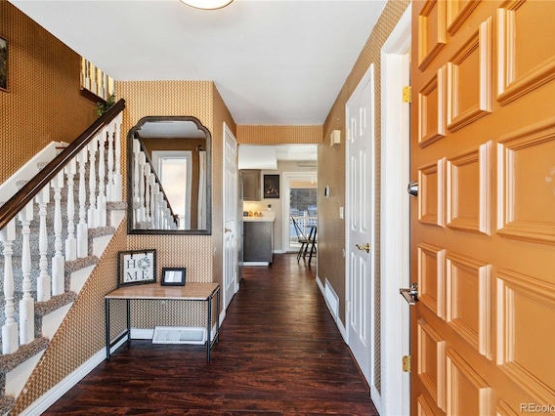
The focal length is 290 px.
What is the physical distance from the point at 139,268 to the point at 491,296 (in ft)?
8.73

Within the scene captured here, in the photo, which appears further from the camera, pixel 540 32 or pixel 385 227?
pixel 385 227

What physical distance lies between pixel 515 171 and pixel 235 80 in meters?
2.51

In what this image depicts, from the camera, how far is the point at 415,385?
3.51ft

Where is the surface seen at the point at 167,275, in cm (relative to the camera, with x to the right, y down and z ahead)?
(-101, 62, 264)

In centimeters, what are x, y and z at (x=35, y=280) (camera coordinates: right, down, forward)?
(-170, 51, 200)

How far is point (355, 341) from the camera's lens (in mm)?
2372

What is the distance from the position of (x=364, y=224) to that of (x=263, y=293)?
2443 millimetres

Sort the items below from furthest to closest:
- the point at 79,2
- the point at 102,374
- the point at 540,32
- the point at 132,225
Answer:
the point at 132,225 > the point at 102,374 > the point at 79,2 > the point at 540,32

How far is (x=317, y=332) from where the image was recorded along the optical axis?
2882 millimetres

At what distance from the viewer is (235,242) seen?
422cm

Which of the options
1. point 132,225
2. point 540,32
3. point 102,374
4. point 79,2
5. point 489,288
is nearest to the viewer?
point 540,32

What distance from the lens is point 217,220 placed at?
299 centimetres

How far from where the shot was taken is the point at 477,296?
699 mm

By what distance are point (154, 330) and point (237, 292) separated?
5.03 ft

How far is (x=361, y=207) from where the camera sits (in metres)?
2.21

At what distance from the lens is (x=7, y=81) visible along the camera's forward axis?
7.75 feet

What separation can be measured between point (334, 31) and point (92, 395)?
2893mm

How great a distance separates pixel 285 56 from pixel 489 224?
6.55ft

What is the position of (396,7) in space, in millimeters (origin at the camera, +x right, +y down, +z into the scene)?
(617, -1048, 1539)

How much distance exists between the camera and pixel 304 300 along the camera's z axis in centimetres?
384

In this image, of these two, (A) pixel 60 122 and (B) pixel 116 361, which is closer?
(B) pixel 116 361

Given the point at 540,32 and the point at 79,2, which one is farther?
the point at 79,2
